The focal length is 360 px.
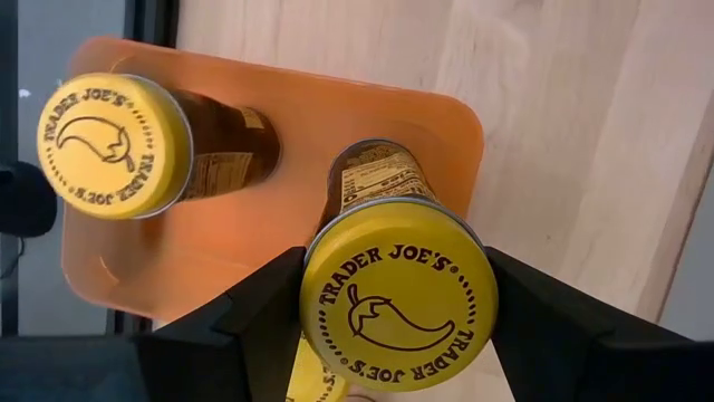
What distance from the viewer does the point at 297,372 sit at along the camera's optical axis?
11.8 centimetres

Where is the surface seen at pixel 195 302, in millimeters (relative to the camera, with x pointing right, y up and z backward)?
(-87, -52, -192)

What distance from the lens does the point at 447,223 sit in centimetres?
8.1

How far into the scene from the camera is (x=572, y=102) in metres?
0.194

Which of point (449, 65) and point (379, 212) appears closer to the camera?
point (379, 212)

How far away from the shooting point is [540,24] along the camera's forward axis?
0.622ft

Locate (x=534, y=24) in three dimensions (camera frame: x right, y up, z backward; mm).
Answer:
(93, 96, -190)

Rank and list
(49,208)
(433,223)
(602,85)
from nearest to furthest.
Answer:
1. (433,223)
2. (602,85)
3. (49,208)

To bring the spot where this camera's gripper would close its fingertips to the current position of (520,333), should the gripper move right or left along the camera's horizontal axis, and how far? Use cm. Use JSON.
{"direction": "right", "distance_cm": 2.5}

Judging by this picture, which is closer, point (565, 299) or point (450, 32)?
point (565, 299)

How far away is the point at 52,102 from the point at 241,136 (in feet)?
0.233

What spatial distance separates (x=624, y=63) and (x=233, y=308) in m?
0.222

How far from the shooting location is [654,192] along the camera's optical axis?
0.195 meters

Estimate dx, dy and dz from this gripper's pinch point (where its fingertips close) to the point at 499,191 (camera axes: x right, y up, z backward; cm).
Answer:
(7.0, 2.6, -9.7)

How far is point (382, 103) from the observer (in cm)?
20.7

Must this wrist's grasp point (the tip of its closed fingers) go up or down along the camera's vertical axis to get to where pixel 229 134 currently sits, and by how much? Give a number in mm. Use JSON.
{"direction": "up", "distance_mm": 50}

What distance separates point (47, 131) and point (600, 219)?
0.252m

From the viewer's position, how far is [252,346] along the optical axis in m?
0.062

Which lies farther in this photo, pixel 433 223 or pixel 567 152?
pixel 567 152

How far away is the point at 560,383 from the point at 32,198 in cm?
155.6

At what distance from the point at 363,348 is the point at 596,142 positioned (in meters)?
0.181

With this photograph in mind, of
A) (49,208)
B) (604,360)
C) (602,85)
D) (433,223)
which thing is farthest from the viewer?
(49,208)

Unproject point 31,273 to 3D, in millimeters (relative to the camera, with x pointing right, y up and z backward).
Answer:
(-1167, -243, -1273)

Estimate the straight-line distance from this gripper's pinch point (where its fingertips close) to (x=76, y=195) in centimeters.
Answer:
10.4

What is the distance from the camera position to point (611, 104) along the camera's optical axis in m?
0.191

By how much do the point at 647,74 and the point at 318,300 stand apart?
8.27 inches

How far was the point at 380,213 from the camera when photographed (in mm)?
82
